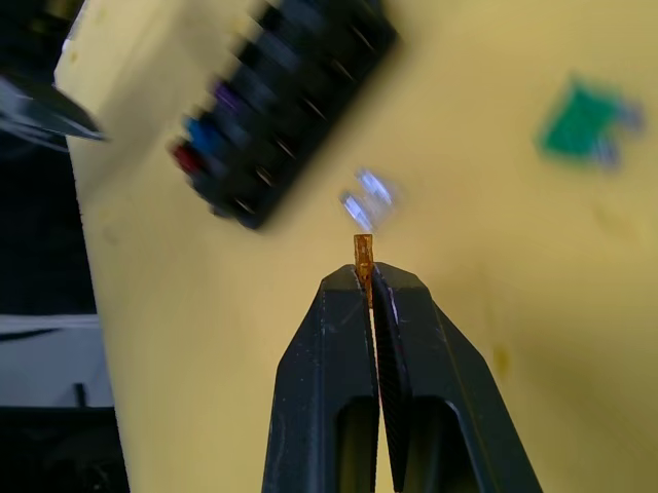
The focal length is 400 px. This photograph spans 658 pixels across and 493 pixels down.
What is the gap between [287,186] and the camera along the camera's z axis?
0.539 feet

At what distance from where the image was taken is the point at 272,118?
0.146m

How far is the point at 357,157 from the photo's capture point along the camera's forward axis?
14.8 centimetres

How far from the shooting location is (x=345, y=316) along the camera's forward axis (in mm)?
71

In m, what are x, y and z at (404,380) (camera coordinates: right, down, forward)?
(0.012, 0.021, 0.062)

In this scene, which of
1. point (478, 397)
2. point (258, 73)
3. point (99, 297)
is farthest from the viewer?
point (99, 297)

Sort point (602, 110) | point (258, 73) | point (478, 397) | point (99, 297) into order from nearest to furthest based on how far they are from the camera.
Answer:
point (478, 397) → point (602, 110) → point (258, 73) → point (99, 297)

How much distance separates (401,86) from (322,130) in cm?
3.4

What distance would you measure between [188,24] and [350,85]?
0.169m

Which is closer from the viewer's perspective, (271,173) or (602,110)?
(602,110)

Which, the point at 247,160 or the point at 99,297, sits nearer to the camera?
the point at 247,160

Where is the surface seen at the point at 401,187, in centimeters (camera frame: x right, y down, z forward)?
(2.4, -1.9, 13.2)

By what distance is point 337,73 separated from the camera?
0.475 feet

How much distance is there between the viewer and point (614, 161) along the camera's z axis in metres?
0.095

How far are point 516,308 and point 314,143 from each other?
0.095 meters

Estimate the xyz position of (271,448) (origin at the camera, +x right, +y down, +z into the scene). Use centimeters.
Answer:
(-0.8, 2.8, 5.6)

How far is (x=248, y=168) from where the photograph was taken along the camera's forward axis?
0.507ft

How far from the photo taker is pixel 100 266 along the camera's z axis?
272 millimetres

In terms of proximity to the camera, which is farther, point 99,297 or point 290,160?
point 99,297

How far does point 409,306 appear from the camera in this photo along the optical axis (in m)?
0.074

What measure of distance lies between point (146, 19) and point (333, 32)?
0.801ft

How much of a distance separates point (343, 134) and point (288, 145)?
2.2 centimetres
